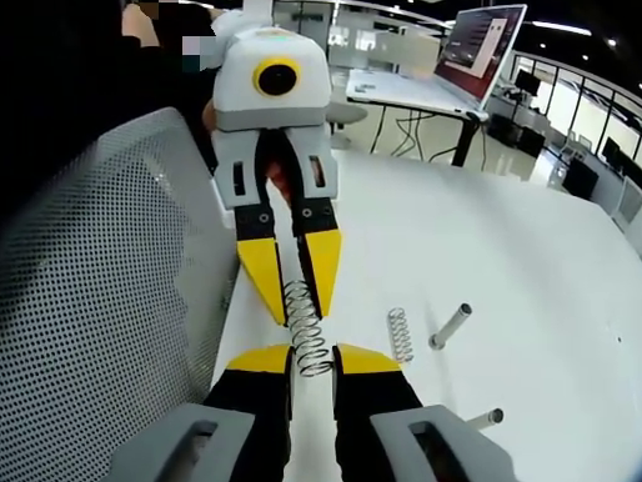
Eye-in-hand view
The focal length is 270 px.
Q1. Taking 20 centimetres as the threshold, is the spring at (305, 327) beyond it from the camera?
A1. no

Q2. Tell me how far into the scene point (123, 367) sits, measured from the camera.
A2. 12.5 centimetres

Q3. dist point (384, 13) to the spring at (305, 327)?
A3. 581.6 centimetres

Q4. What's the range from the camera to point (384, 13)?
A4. 363.2 centimetres

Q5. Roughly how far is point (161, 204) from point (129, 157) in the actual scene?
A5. 5.0 centimetres

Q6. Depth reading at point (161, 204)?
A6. 19.4 centimetres

